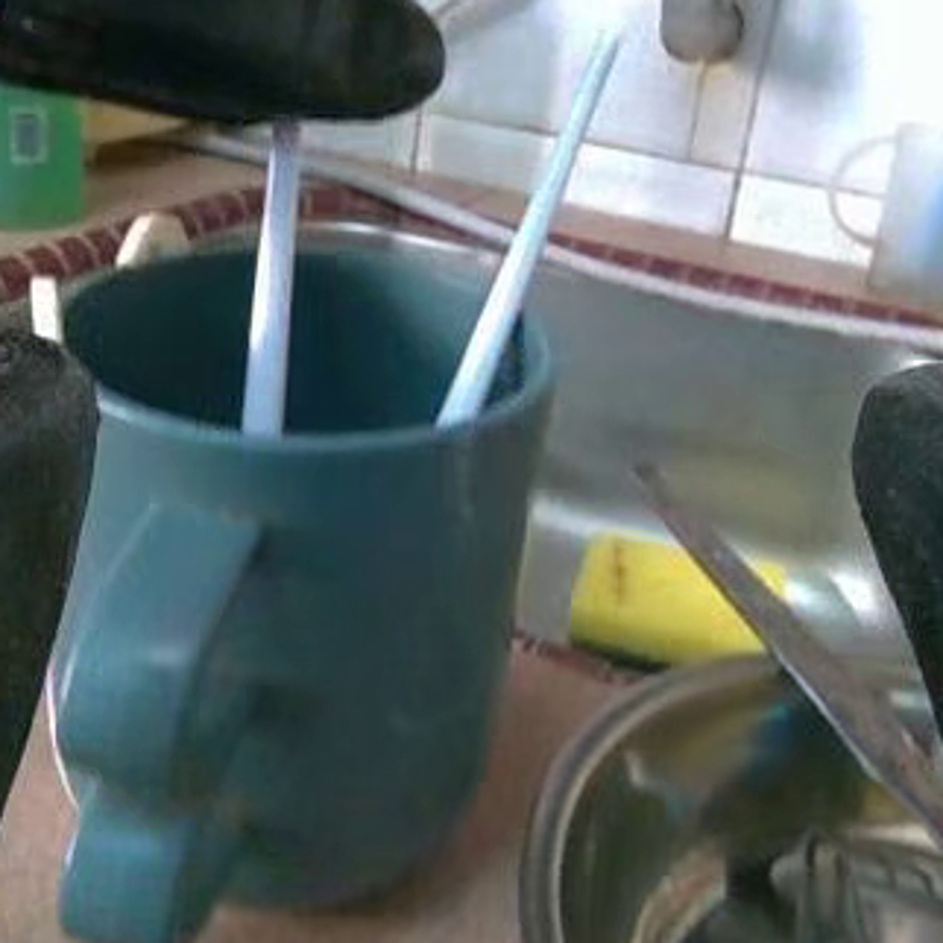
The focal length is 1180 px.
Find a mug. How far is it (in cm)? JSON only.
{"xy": [297, 610], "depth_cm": 15.3}
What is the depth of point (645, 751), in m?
0.208
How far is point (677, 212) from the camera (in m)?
0.651
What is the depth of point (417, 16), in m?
0.190
